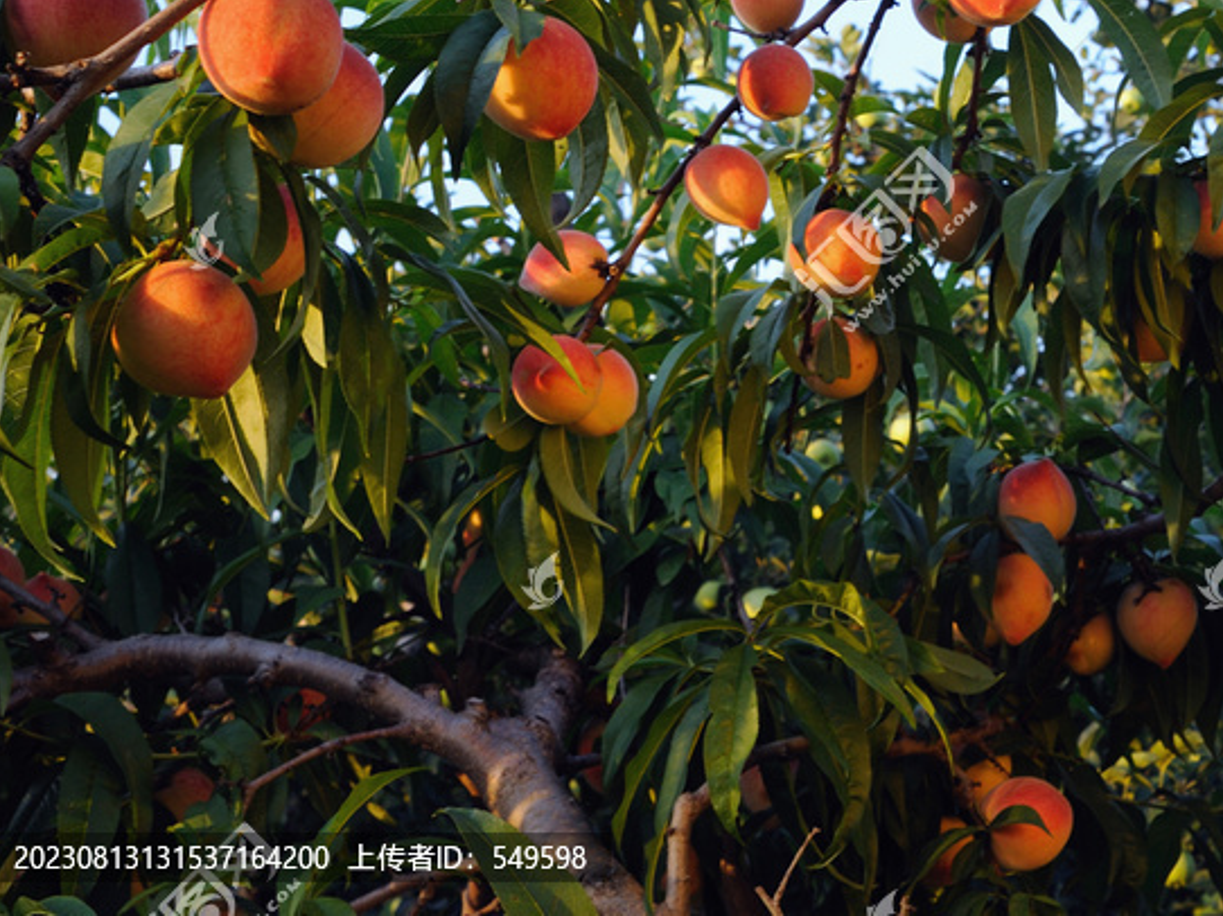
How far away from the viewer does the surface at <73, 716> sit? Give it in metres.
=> 1.36 m.
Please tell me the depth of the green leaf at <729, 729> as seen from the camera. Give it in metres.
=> 1.21 m.
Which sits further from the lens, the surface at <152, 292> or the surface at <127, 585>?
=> The surface at <127, 585>.
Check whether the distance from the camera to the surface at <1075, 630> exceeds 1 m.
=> Yes.
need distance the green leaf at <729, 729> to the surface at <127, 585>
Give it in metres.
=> 0.56 m.
